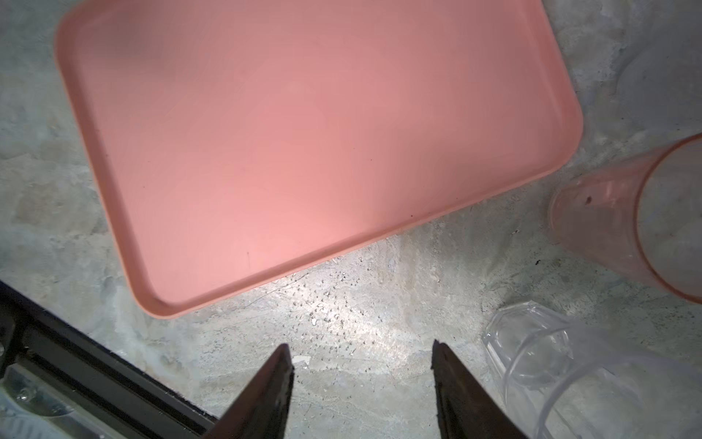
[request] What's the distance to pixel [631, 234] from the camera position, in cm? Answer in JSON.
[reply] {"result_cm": 11.8}
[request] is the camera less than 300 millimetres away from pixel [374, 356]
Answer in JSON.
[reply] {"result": true}
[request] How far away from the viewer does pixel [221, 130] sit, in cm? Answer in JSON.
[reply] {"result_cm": 21.7}
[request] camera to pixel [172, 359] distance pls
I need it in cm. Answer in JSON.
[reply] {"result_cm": 22.7}
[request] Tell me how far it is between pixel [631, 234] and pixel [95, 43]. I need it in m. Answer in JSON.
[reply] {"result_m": 0.420}
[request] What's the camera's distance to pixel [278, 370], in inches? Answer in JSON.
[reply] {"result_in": 3.2}
